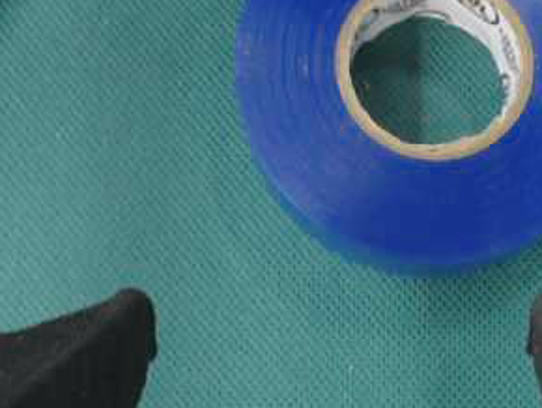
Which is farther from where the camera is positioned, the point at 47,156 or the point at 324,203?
the point at 47,156

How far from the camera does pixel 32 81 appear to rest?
0.814 ft

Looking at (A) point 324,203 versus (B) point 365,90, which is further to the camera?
(B) point 365,90

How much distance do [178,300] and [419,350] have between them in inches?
1.88

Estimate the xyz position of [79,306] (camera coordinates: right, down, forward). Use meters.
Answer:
(-0.037, 0.020, 0.237)

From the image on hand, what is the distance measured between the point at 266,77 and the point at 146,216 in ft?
0.123

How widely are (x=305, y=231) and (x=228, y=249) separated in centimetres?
1.6

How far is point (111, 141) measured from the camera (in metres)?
0.245

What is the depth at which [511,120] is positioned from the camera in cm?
22.3

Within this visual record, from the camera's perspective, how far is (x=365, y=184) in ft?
0.726

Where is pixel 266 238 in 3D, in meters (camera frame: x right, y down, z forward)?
(-0.001, 0.007, 0.239)

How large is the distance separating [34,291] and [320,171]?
0.061 m

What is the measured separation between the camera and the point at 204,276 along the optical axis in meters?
0.237

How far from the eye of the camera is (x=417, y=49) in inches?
9.68

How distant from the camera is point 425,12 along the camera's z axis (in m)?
0.245

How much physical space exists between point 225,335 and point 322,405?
0.023 m

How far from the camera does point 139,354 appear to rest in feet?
0.524

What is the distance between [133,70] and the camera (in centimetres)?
24.8

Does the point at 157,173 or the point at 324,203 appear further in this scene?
the point at 157,173

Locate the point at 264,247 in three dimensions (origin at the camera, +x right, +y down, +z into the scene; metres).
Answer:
(-0.001, 0.009, 0.238)

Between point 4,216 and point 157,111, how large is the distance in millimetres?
36
